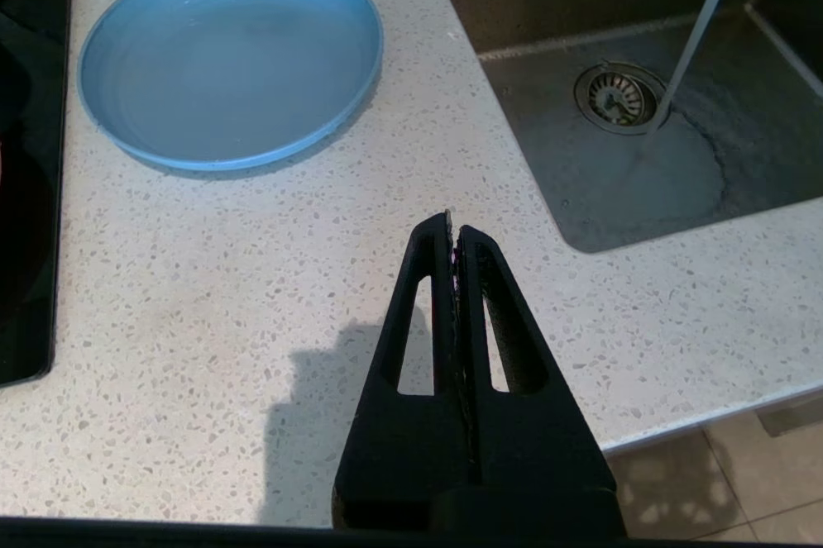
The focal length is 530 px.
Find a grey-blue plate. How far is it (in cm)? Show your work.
Position in the image: (232, 54)
Opposite edges: (79, 61), (380, 61)
Size in the image = 380 − 79 = 301 px
True size ≈ 19.8 cm
Depth = focal length × true size / size in the image = 530 × 19.8 / 301 = 34.9 cm
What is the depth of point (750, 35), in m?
0.682
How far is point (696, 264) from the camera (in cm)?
30.8
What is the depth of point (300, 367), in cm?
28.7
